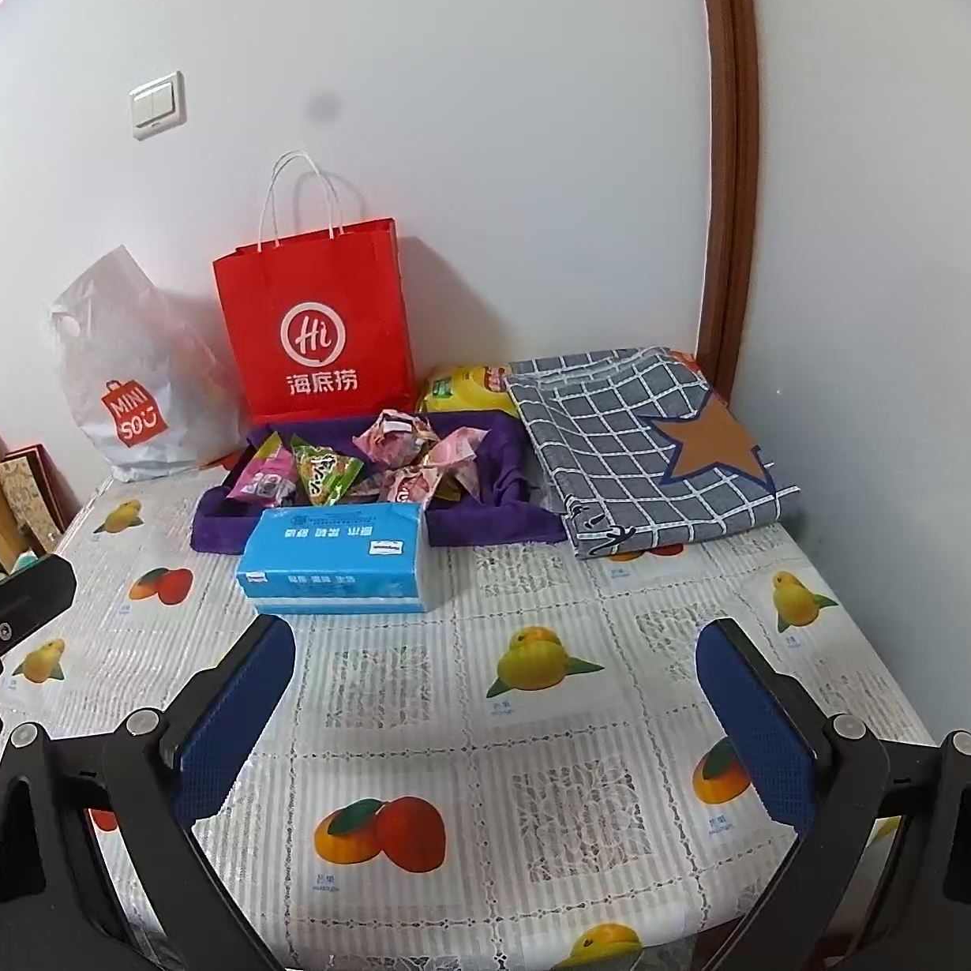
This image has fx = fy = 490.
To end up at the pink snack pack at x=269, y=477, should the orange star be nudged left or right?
Left
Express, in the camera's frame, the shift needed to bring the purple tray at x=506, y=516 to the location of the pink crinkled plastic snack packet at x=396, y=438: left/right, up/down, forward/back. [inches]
4.3 inches left, then 3.0 inches up, then 1.5 inches forward
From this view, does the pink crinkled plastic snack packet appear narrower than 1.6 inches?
No
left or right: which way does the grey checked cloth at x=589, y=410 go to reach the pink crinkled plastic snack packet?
Left
